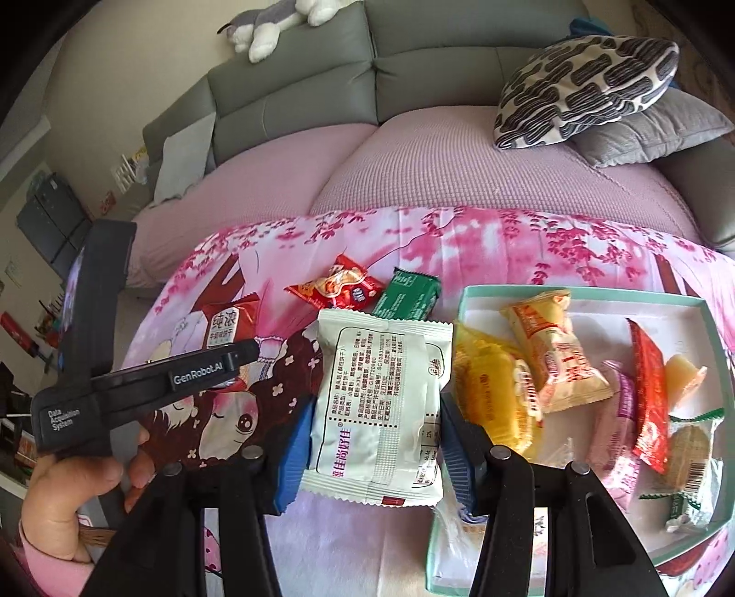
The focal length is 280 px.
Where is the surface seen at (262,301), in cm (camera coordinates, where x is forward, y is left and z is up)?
(31.7, 13.2, 2.7)

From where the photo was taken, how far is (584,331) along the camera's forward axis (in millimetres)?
196

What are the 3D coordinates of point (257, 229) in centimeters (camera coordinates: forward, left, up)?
(43.0, 19.5, 15.9)

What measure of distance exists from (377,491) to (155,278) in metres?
1.094

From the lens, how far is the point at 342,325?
12.5 cm

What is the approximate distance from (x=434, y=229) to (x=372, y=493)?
11.37 inches

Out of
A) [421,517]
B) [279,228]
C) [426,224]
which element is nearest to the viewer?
[421,517]

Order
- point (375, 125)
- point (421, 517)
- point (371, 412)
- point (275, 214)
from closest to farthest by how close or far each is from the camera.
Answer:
point (371, 412), point (421, 517), point (275, 214), point (375, 125)

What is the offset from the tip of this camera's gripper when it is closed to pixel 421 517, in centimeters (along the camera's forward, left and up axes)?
(3.3, -3.3, -9.9)

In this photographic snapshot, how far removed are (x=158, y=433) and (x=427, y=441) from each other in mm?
330

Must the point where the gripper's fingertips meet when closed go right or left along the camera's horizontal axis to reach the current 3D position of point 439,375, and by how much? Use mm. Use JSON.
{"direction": "right", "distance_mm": 26}

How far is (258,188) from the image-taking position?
22.98 inches

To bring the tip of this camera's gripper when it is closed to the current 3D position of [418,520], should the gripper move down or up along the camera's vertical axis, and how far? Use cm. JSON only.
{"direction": "down", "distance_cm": 10.1}

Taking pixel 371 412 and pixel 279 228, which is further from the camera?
pixel 279 228

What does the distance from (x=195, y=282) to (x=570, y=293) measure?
490mm

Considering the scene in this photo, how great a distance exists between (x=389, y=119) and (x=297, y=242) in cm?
66.4

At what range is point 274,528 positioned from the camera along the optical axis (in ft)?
0.583

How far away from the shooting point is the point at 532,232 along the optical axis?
270 millimetres

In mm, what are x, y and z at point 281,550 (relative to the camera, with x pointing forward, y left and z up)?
(165, 74, -183)

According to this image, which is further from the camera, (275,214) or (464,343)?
(275,214)

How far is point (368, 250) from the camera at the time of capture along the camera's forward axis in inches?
12.64

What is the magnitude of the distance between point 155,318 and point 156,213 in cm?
88.4

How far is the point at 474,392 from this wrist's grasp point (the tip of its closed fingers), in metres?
0.072

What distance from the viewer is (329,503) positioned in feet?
0.604

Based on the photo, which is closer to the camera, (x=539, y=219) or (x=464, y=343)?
(x=464, y=343)

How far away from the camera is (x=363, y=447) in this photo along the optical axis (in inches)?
3.98

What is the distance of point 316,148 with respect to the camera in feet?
2.123
